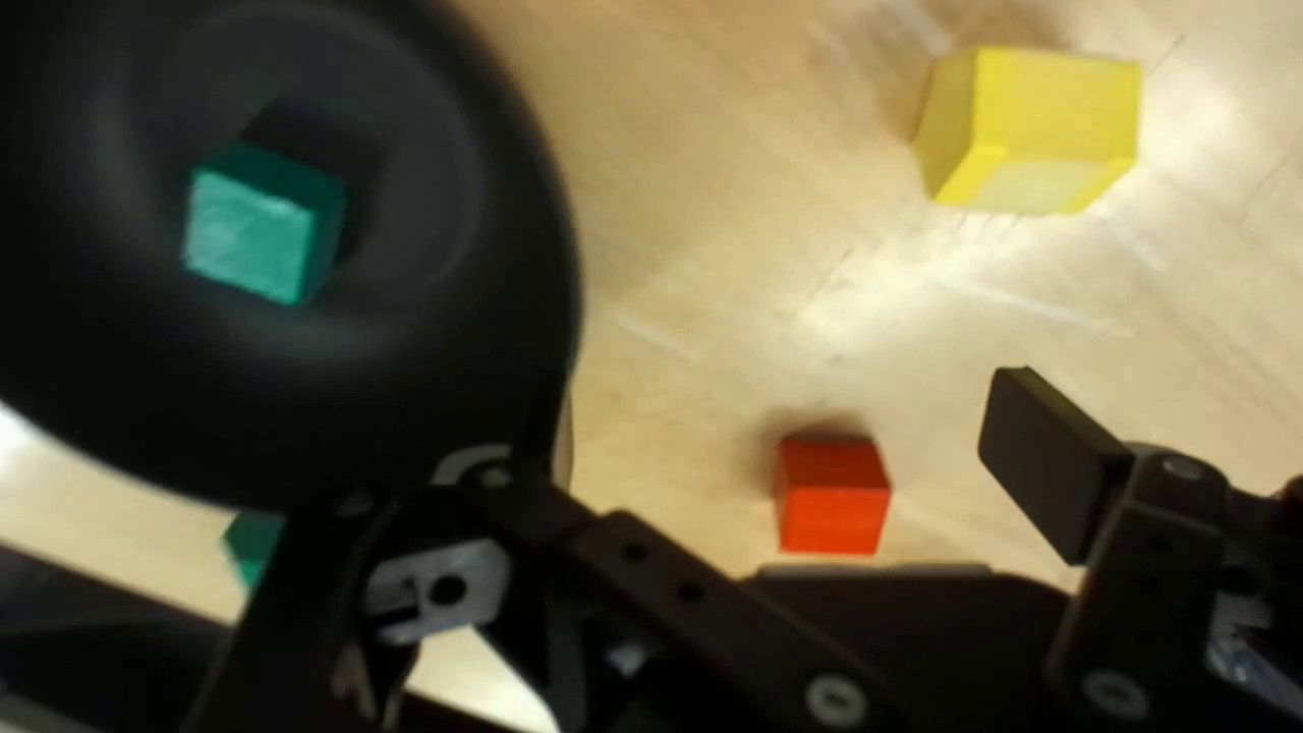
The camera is 216 mm above the work surface.
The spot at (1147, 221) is 0 mm above the work surface.
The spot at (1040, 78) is 30 mm above the work surface.
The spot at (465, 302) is 17 mm above the work surface.
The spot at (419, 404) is 36 mm above the work surface.
